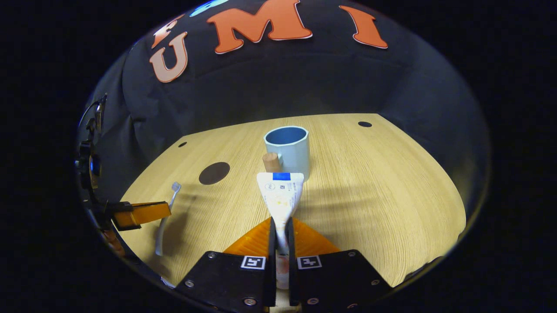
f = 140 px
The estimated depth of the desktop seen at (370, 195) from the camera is 0.194 meters.
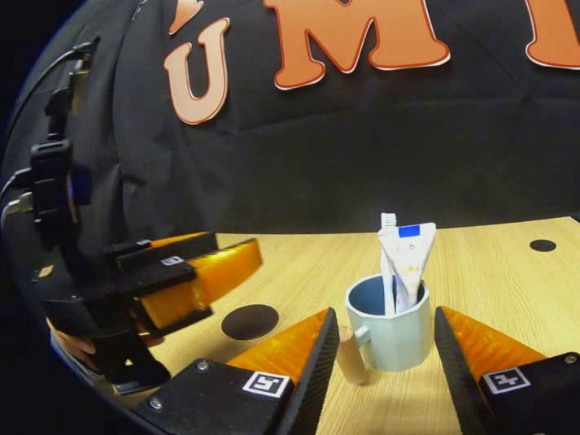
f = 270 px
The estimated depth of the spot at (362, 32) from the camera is 0.362 meters.
